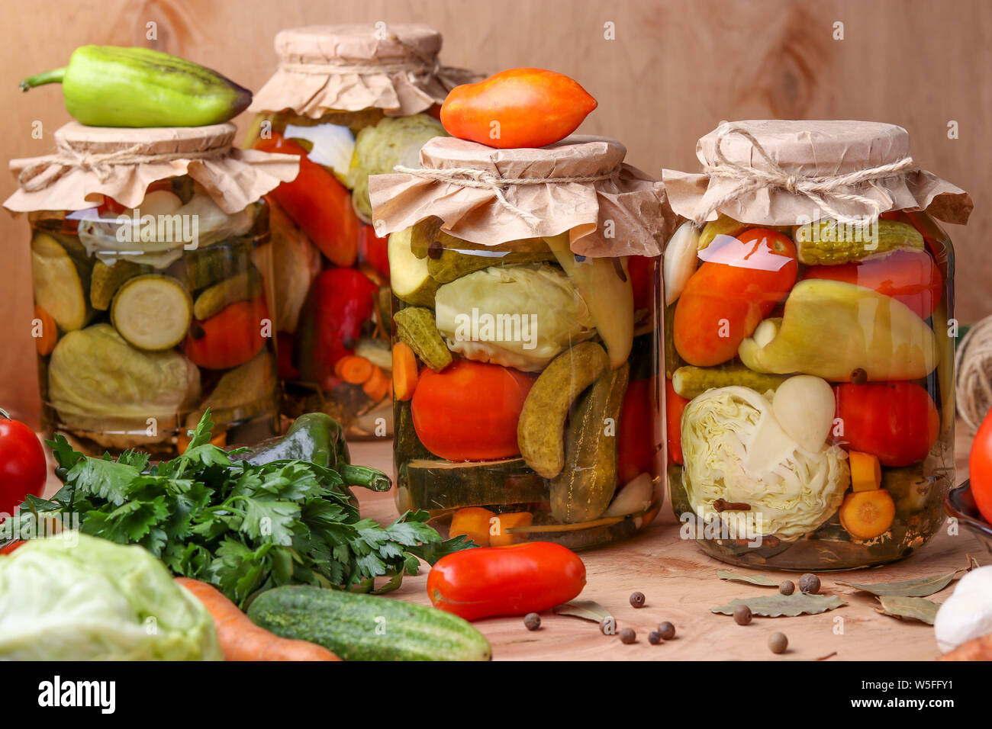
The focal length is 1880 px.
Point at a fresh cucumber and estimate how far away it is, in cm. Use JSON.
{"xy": [367, 625], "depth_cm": 87.7}
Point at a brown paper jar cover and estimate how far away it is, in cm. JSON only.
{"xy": [807, 170], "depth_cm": 94.8}
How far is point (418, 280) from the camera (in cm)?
102.0
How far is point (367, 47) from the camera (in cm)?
117.8
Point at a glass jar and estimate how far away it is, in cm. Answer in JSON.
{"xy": [338, 205], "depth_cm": 119.8}
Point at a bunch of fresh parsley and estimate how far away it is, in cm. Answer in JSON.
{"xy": [239, 520], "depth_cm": 92.7}
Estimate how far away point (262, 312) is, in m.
1.18
